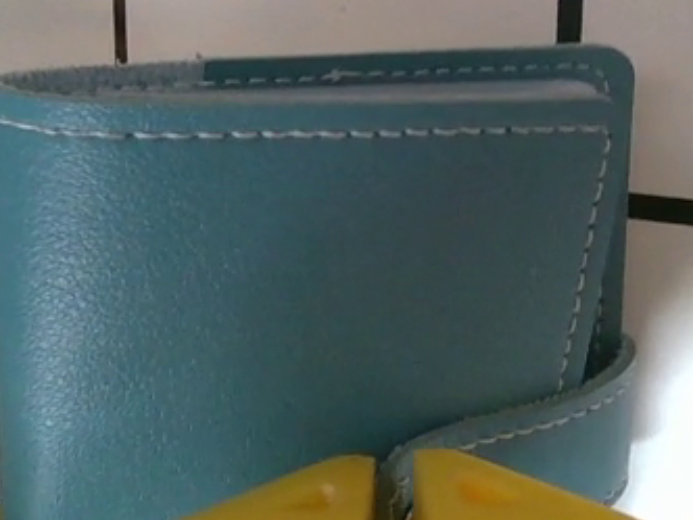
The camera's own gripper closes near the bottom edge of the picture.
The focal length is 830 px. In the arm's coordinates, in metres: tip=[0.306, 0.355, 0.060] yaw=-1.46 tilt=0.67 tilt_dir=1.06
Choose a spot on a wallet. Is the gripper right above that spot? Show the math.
Wallet: at (266, 266)
Where the gripper would land: (488, 428)
Error right in the image ≈ -0.020 m
Error up in the image ≈ 0.023 m
Image right, in the arm's axes = (cos(yaw), sin(yaw)) = (cos(-1.46), sin(-1.46)) = (0.111, -0.994)
Image up, in the arm's axes = (-sin(yaw), cos(yaw)) = (0.994, 0.111)
Move = error right · image right + error up · image up = -0.020 · (0.111, -0.994) + 0.023 · (0.994, 0.111) = (0.021, 0.022) m
Goal = tip + move = (0.306, 0.355) + (0.021, 0.022) = (0.327, 0.377) m
Length of the move = √(0.021² + 0.022²) = 0.030 m
Lined up (within 0.02 m)? 0.030 ≥ 0.02, so no
